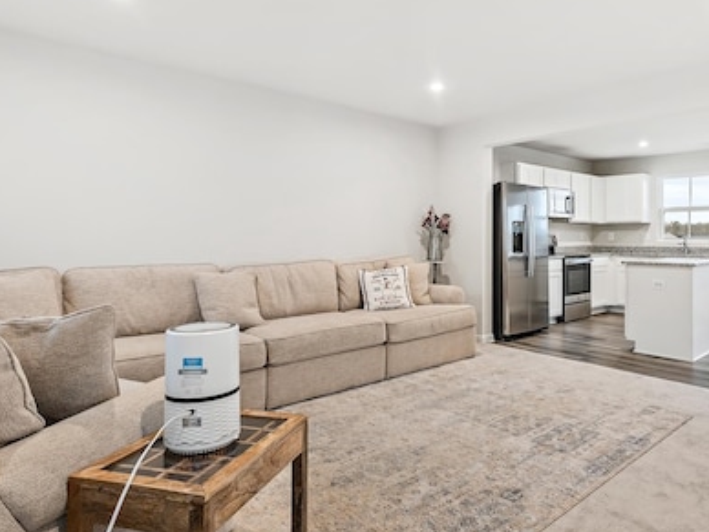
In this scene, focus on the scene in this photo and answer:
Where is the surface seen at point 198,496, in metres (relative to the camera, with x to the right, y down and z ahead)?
(-0.32, 0.49, 1.15)

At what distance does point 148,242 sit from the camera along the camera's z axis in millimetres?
4112

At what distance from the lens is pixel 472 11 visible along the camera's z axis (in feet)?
9.67

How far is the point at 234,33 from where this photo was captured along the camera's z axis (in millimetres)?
3444

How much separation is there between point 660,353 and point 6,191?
5.31 metres

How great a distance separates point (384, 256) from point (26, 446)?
14.1 ft

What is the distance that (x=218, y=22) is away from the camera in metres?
3.28

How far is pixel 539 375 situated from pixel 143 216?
3307mm

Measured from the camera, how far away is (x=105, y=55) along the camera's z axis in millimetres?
3909

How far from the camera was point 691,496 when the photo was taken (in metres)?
2.08

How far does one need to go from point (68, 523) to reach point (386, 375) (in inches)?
118

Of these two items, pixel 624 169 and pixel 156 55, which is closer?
pixel 156 55

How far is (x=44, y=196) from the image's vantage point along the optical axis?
3.72 m

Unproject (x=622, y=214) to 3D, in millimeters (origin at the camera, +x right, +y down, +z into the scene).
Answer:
(3992, -762, 7168)

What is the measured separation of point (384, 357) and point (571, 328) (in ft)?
10.5

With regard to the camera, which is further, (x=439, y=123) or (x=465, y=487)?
(x=439, y=123)

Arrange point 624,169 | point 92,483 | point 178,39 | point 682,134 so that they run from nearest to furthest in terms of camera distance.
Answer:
point 92,483 < point 178,39 < point 682,134 < point 624,169

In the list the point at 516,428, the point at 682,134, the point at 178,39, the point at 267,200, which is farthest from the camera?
the point at 682,134

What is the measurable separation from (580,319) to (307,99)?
181 inches

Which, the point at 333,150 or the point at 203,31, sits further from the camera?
the point at 333,150

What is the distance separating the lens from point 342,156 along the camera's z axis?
17.0 feet

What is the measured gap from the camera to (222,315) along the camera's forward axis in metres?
3.82

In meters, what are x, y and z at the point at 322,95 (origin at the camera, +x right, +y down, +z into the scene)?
(-0.27, -1.58, 4.82)
